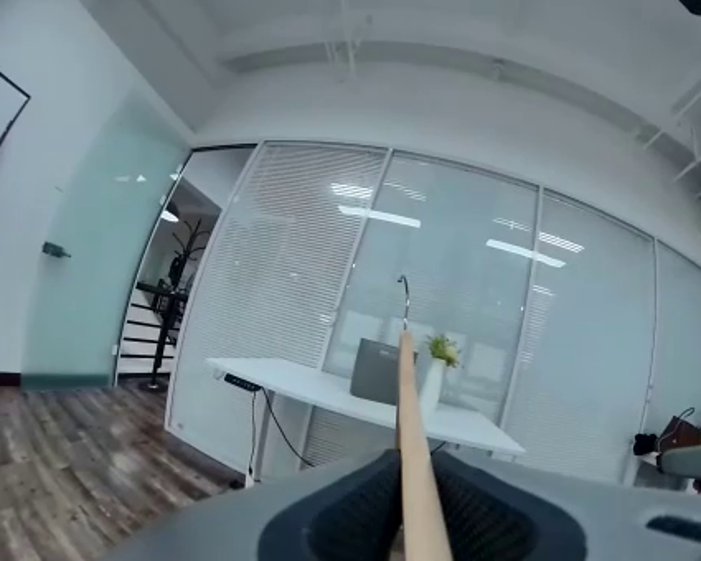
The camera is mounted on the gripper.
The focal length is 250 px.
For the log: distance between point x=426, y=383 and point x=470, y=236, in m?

Looks like 0.985 m.

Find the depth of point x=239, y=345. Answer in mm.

It's about 1577 mm away.

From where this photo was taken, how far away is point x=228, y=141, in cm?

Somewhere near 224.4 cm.

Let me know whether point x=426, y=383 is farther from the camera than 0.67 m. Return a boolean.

True

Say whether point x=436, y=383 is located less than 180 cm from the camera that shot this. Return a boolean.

True

